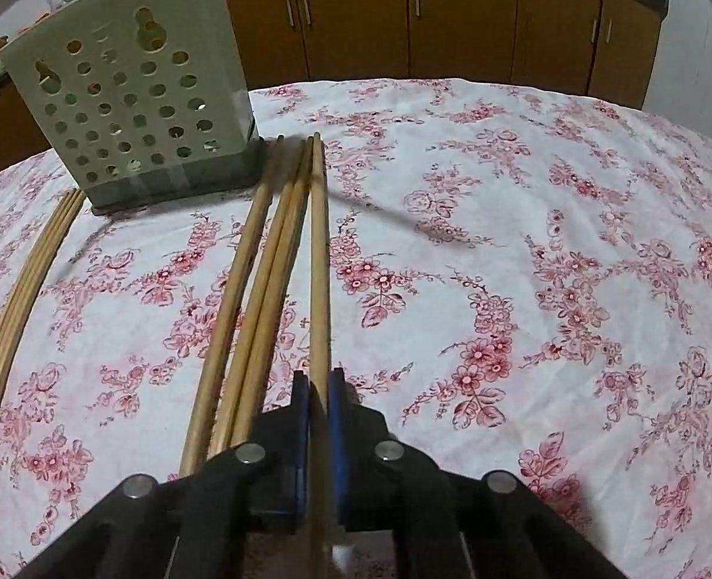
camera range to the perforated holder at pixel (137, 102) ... 151 mm
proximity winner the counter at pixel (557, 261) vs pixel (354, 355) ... pixel (354, 355)
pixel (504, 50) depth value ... 1093 mm
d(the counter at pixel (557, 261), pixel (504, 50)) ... 1379 mm
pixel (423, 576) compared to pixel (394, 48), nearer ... pixel (423, 576)
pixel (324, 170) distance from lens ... 211 mm
